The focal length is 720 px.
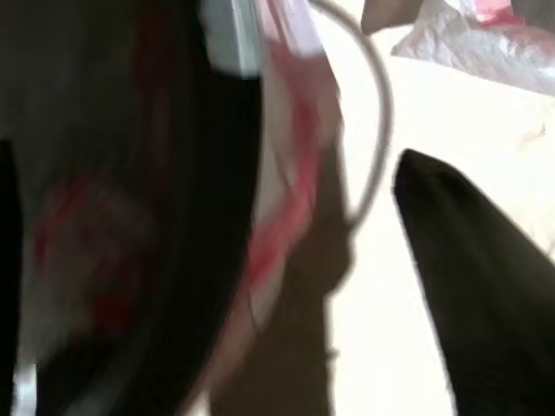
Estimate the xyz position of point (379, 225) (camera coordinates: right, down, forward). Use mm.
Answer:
(64, 12, 487)

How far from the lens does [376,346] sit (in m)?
0.534

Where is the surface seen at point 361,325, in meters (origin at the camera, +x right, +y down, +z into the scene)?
(0.056, 0.083, 0.521)

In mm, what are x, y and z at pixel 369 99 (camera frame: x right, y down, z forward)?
(53, -65, 444)

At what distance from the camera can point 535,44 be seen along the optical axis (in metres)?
0.319

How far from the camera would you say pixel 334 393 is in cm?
54.5

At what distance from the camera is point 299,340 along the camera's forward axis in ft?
1.688

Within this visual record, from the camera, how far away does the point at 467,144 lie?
0.476m

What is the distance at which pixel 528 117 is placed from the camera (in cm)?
47.7

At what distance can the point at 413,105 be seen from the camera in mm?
453

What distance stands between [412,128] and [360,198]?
0.177ft

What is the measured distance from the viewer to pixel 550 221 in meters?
0.520

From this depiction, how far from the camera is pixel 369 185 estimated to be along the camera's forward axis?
0.471 metres
